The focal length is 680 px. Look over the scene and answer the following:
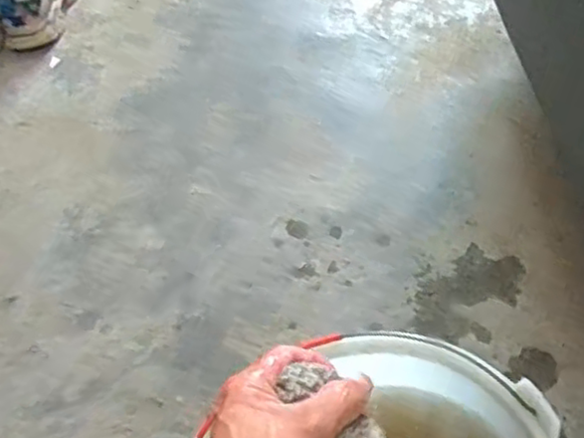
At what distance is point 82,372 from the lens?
32.05 inches

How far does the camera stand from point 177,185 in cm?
95.3

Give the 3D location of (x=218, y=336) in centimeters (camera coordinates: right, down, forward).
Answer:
(-7.8, 13.2, 80.4)

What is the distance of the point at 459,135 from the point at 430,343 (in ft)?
1.491

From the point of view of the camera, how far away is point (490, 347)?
2.453 feet

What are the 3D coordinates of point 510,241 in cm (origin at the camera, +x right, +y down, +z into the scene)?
(27.1, 2.8, 81.4)

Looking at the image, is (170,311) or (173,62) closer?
(170,311)

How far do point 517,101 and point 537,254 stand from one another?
261mm

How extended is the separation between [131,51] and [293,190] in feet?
1.415

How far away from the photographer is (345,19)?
1.093 meters

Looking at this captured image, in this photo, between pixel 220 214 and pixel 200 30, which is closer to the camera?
pixel 220 214

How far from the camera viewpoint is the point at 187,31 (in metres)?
1.175

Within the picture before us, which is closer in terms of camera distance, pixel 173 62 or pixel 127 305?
pixel 127 305

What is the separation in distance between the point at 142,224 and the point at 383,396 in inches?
18.26

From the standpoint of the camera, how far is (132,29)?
1.189m

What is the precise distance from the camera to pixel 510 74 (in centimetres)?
97.8

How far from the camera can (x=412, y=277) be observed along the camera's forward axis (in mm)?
809

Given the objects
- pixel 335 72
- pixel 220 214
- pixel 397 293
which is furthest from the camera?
pixel 335 72

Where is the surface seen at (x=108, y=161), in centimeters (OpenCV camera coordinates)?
(-24.4, -8.0, 98.3)

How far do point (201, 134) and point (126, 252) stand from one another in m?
0.213

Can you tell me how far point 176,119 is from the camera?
1.047 meters

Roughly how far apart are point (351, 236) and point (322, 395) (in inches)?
17.73

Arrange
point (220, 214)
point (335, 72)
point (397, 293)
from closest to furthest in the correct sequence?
1. point (397, 293)
2. point (220, 214)
3. point (335, 72)
